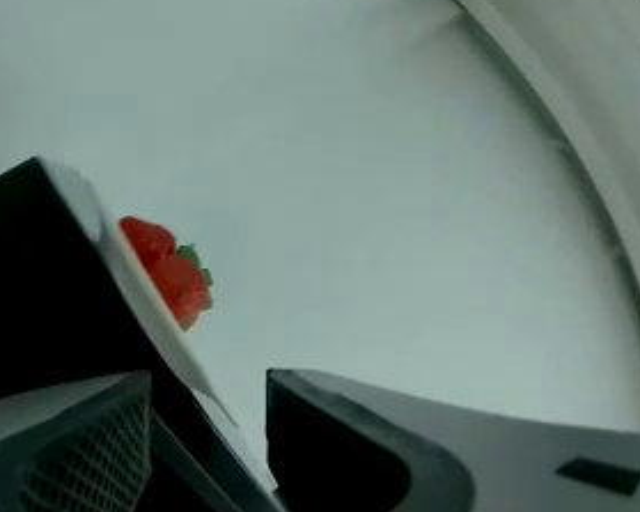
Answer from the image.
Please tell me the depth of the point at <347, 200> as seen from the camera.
39.8in
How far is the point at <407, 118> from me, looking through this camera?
43.8in
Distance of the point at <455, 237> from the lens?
44.2in
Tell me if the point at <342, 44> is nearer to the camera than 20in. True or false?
False
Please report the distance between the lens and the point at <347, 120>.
40.8in
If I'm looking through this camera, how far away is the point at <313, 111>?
39.3in
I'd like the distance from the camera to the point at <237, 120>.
35.6in
